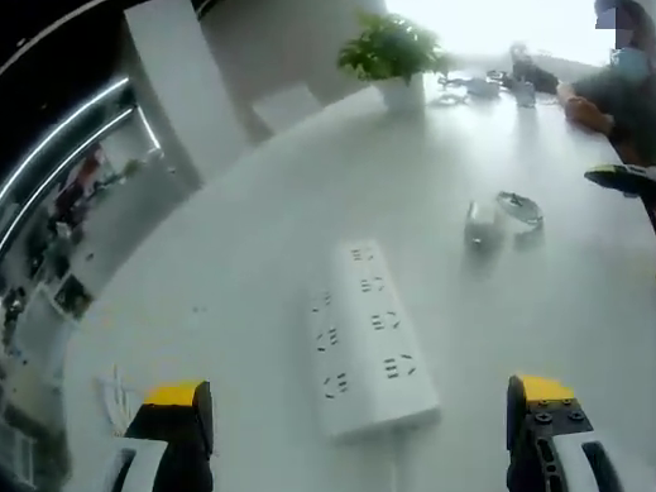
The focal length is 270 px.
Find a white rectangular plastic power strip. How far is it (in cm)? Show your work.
Pixel: (363, 335)
Edges: (310, 345), (414, 328)
Size in the image = sqrt((414 - 310)^2 + (345 - 328)^2) = 105 px
Real size ≈ 9.1 cm
Distance from the camera = focal length * real size / size in the image = 270 * 9.1 / 105 = 23.4 cm
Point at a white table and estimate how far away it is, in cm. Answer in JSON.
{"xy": [240, 258], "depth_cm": 40.8}
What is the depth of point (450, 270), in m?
0.276
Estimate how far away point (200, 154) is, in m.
2.012
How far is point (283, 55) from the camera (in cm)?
207.0
